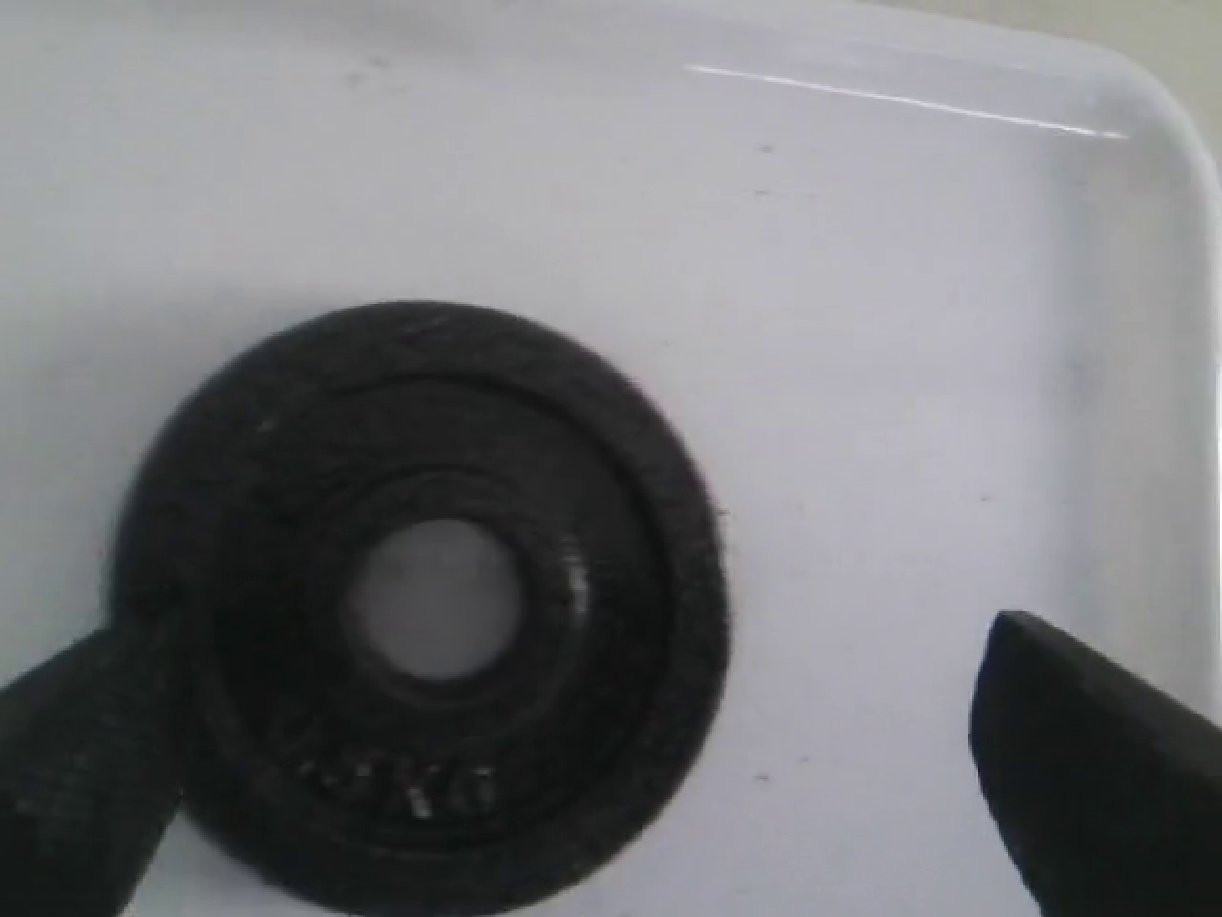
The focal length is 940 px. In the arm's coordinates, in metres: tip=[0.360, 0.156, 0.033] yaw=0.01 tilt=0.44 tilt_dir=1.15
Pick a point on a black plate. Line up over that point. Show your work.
Black plate: pixel (422, 612)
Spot straight below the gripper: (573, 632)
Error right in the image ≈ -0.022 m
Error up in the image ≈ 0.002 m
Image right, in the arm's axes = (cos(yaw), sin(yaw)) = (cos(0.01), sin(0.01)) = (1.000, 0.010)
Image up, in the arm's axes = (-sin(yaw), cos(yaw)) = (-0.010, 1.000)
Move = error right × image right + error up × image up = -0.022 × (1.000, 0.010) + 0.002 × (-0.010, 1.000) = (-0.022, 0.002) m
New position = tip + move = (0.360, 0.156) + (-0.022, 0.002) = (0.338, 0.158) m
Distance to move = √((-0.022)² + 0.002²) = 0.022 m
Lined up before moving (within 0.02 m)? 0.022 ≥ 0.02, so no
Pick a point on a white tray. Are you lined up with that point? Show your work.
White tray: pixel (860, 287)
Spot straight below the gripper: (573, 632)
Error right in the image ≈ 0.054 m
Error up in the image ≈ 0.058 m
Image right, in the arm's axes = (cos(yaw), sin(yaw)) = (cos(0.01), sin(0.01)) = (1.000, 0.010)
Image up, in the arm's axes = (-sin(yaw), cos(yaw)) = (-0.010, 1.000)
Move = error right × image right + error up × image up = 0.054 × (1.000, 0.010) + 0.058 × (-0.010, 1.000) = (0.053, 0.059) m
New position = tip + move = (0.360, 0.156) + (0.053, 0.059) = (0.413, 0.215) m
Distance to move = √(0.053² + 0.059²) = 0.079 m
Lined up (within 0.02 m)? 0.079 ≥ 0.02, so no
